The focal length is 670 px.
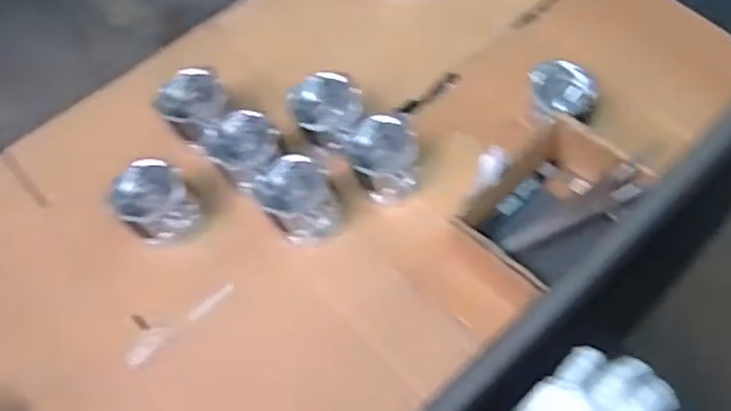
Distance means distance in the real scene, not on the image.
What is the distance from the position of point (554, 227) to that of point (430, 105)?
287 millimetres

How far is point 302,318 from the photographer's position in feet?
2.679

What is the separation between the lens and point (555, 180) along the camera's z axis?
79.7 cm

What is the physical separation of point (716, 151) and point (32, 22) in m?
0.819

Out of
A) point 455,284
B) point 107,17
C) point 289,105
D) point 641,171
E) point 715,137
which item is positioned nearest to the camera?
point 715,137

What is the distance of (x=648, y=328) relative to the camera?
3.320 feet

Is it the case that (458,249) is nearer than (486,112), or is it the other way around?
(458,249)

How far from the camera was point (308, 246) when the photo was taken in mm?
851

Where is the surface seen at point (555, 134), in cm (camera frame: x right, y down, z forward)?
(23.4, -8.7, 79.2)

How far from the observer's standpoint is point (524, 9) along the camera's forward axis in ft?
3.163

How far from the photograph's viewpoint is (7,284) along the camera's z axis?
0.925m

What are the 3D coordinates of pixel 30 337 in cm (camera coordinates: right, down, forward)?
(-36.9, 15.3, 86.5)

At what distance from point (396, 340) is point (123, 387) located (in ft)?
0.966

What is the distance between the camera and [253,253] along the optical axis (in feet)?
2.814

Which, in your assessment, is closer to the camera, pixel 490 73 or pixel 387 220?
pixel 387 220

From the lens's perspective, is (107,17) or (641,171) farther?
(107,17)

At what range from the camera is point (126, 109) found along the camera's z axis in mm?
984

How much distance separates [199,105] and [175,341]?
0.292 meters

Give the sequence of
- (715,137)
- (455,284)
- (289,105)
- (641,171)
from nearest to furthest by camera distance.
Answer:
(715,137) < (641,171) < (455,284) < (289,105)

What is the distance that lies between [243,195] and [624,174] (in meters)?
0.470

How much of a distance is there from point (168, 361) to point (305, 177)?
0.836 ft

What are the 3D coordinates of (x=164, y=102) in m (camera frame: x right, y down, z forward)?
(-0.233, -0.125, 0.901)

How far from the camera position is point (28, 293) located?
90.8 cm
